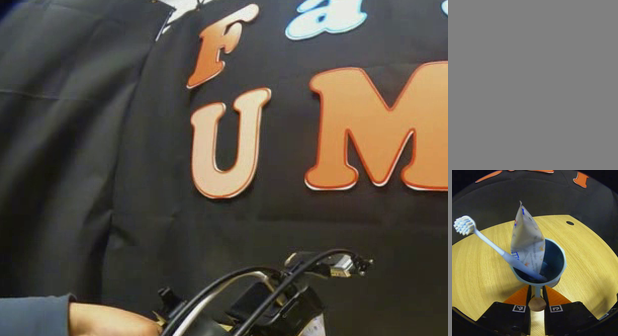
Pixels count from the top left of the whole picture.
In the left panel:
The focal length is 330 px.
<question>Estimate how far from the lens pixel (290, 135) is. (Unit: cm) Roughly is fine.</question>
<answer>73 centimeters</answer>
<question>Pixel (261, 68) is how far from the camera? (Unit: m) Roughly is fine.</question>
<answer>0.85 meters</answer>
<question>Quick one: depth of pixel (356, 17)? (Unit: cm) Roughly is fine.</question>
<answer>70 centimeters</answer>
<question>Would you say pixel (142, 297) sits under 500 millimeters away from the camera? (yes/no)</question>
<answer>no</answer>
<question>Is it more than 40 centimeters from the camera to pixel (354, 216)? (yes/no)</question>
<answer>yes</answer>
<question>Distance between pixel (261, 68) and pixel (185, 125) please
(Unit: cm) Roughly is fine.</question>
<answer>29 centimeters</answer>
